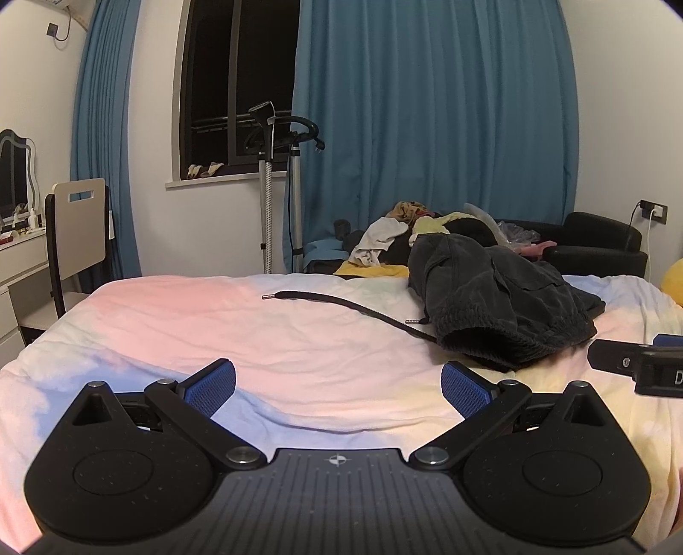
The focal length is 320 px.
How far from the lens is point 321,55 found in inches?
50.59

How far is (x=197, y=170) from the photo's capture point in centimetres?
161.2

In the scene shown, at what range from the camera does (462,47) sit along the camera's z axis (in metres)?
1.26

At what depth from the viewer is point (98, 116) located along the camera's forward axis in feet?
4.23

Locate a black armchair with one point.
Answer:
(598, 243)

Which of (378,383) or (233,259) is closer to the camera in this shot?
(378,383)

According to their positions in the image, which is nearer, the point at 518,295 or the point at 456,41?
the point at 518,295

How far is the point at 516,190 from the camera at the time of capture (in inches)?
61.90

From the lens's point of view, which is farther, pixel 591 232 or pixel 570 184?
pixel 570 184

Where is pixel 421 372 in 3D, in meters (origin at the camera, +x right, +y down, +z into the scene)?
(0.102, 0.106, 0.376)

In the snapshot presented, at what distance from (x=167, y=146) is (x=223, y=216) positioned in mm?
544

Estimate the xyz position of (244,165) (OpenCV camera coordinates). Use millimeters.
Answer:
(-514, -660, 1627)

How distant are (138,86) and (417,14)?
63.73 inches

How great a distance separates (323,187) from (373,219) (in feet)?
0.98

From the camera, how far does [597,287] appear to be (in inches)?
23.40

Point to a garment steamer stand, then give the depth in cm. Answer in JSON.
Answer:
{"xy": [268, 179], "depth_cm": 121.7}

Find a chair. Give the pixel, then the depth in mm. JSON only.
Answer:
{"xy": [77, 230], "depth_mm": 878}

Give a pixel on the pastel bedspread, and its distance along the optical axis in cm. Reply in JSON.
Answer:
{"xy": [213, 316], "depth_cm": 48.9}

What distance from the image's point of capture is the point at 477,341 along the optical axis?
14.14 inches

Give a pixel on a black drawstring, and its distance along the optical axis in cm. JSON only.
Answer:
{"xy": [341, 303], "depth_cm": 53.8}

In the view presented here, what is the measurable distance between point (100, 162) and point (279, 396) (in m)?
1.89

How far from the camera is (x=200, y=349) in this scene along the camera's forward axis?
0.41 meters
